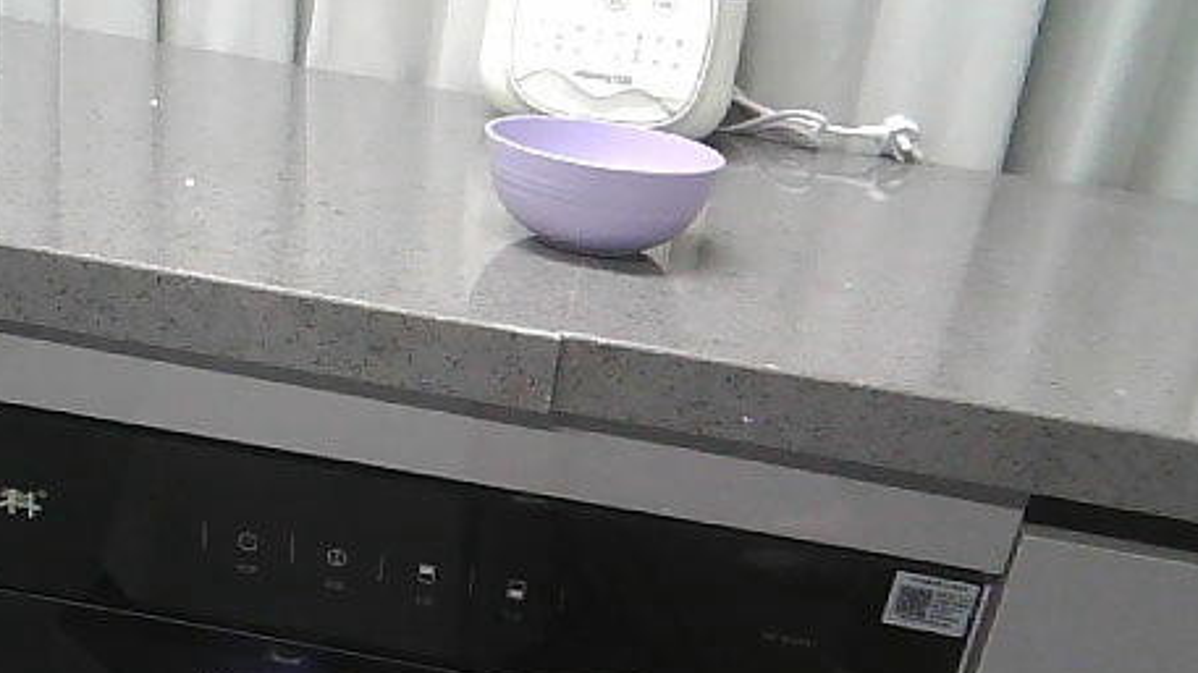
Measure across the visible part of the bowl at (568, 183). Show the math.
Physical size ≈ 11.3 cm
Edges: (495, 173), (702, 203)
Size in the image = √((702 - 495)² + (203 - 173)²) = 209 px
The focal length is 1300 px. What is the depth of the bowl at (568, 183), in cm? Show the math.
Depth = focal length × physical size / size in the image = 1300 × 11.3 / 209 = 70.3 cm
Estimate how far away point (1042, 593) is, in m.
0.629
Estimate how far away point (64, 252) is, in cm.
61.4
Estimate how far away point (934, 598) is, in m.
0.641
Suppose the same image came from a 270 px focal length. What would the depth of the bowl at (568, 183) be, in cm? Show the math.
Depth = focal length × physical size / size in the image = 270 × 11.3 / 209 = 14.6 cm
